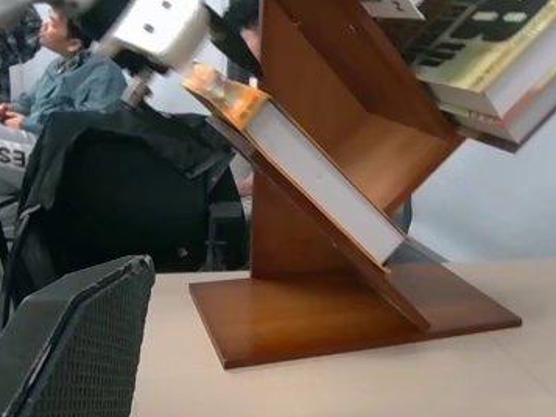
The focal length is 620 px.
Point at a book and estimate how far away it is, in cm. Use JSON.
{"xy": [270, 133], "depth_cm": 43.3}
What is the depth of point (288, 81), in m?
0.586
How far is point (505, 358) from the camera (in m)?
0.520
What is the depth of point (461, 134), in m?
0.493
